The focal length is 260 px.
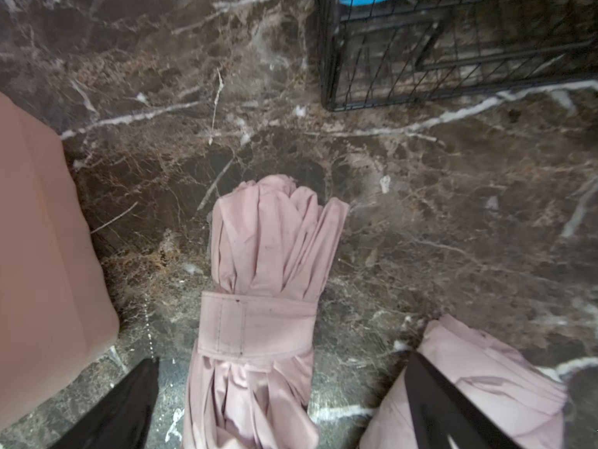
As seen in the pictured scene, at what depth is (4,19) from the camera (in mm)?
197

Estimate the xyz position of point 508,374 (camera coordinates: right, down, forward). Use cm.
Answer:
(9.9, 6.7, 13.7)

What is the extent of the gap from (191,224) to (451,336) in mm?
175

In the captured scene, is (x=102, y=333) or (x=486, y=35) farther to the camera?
(x=486, y=35)

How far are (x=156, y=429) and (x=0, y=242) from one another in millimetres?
153

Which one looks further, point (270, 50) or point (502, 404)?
point (270, 50)

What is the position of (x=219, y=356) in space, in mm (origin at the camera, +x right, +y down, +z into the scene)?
(-42, 65, 133)

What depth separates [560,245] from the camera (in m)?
0.19

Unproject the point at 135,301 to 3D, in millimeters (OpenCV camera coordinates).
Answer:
(-124, 54, 183)

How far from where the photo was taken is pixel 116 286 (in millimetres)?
183

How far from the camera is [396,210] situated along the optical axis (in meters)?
0.19

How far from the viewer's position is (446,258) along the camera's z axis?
0.607 feet

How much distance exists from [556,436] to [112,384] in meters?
0.27

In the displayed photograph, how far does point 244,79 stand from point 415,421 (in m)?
0.21

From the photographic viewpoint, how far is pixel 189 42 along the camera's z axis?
194mm

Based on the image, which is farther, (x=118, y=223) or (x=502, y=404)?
(x=118, y=223)

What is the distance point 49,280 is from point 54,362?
4.0 cm

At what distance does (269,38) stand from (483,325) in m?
0.24

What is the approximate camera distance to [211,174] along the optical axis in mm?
188

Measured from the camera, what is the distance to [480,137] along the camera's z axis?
7.47 inches

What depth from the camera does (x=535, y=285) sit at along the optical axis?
0.605 ft
